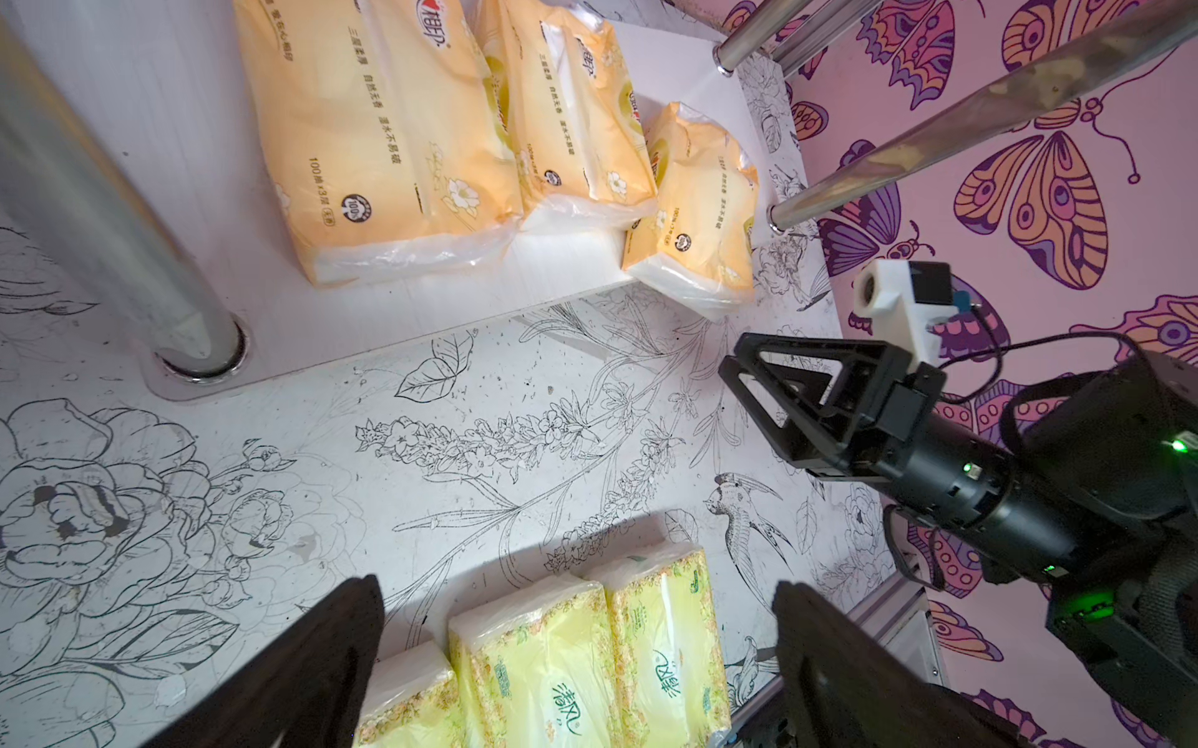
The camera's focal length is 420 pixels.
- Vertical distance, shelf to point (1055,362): 11.8 cm
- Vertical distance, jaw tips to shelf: 13.2 cm
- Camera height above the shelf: 22.0 cm
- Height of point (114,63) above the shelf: 0.0 cm
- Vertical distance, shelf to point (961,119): 15.2 cm
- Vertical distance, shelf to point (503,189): 3.9 cm
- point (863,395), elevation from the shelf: 11.2 cm
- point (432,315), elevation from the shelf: 0.0 cm
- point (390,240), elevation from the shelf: 4.4 cm
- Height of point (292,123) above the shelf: 4.7 cm
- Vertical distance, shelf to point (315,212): 4.3 cm
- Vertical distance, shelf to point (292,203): 4.3 cm
